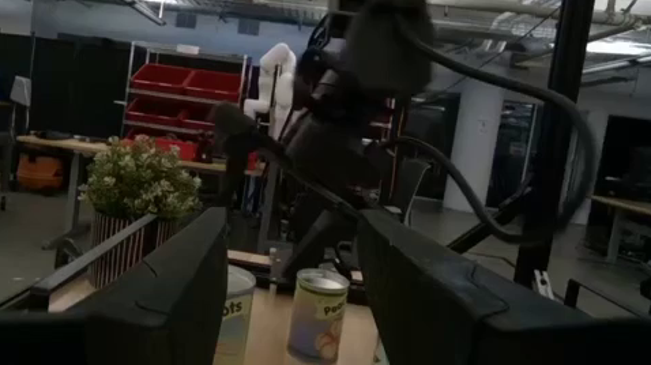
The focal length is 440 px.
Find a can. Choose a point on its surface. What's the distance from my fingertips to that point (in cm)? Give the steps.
Where the fingertips would meet: pixel (302, 233), depth ≈ 11.0 cm
Can: pixel (320, 286), depth ≈ 54.6 cm
Forward = object depth - fingertip depth = 54.6 - 11.0 = 43.6 cm
Right of the fingertips ≈ 6.3 cm
Down from the fingertips ≈ 14.2 cm
Total distance = √(forward² + right² + down²) = √(43.6² + 6.3² + 14.2²) = 46.3 cm
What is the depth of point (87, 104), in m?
4.506
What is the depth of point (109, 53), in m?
4.597
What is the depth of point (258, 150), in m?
0.381
